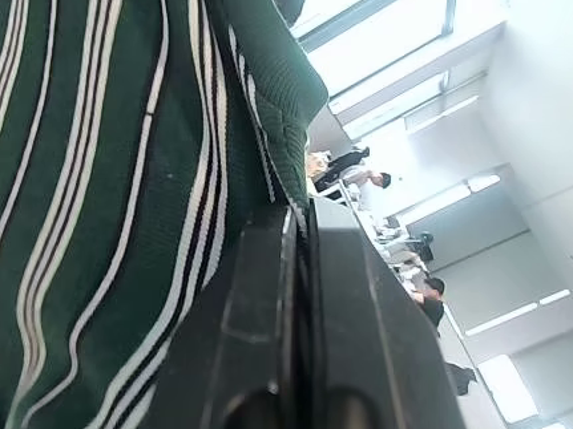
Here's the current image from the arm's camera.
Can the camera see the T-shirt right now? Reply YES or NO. YES
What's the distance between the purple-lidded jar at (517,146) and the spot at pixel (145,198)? not in this picture
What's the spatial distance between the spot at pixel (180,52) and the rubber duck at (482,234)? not in this picture
